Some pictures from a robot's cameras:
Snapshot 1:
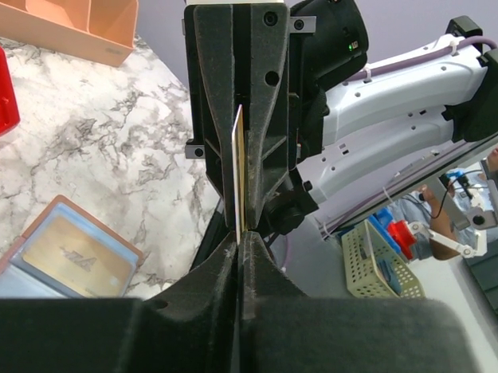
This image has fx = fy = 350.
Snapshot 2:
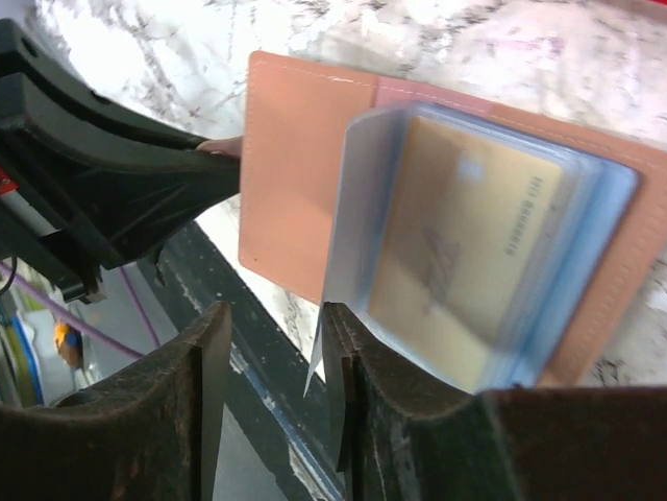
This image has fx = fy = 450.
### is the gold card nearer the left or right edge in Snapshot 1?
left

